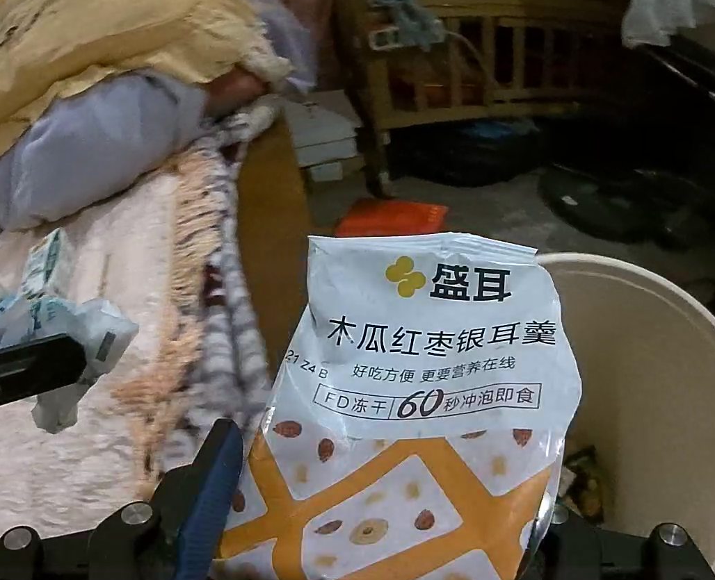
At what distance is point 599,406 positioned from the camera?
0.372 meters

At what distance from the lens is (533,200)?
1088 mm

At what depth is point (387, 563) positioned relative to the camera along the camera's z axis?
0.068 m

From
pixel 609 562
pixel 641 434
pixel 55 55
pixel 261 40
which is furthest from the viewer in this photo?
pixel 261 40

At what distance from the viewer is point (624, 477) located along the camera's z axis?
352 mm

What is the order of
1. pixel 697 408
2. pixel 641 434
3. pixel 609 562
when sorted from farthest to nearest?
1. pixel 641 434
2. pixel 697 408
3. pixel 609 562

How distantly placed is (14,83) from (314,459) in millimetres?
590

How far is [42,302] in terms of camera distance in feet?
0.415

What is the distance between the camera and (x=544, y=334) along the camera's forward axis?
4.07 inches

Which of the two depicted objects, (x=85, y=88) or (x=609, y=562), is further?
(x=85, y=88)

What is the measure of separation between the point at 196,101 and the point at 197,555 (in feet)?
1.523

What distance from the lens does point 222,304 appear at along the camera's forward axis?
0.285 metres

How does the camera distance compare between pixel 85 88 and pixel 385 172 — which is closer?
pixel 85 88

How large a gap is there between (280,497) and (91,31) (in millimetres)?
537

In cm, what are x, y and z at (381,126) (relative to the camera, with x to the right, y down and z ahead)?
(6.3, -40.8, 101.8)

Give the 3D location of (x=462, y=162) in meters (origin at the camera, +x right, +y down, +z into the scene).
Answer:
(0.279, -0.338, 1.080)

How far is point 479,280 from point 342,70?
138.0 cm

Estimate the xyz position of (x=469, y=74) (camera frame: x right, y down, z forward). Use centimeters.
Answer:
(28.3, -53.9, 95.1)

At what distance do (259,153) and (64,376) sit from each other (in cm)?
40.3

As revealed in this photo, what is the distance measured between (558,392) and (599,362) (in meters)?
0.312

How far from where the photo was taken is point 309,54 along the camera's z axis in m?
0.737

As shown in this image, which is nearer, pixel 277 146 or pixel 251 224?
pixel 251 224

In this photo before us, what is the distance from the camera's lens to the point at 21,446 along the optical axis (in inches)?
9.29
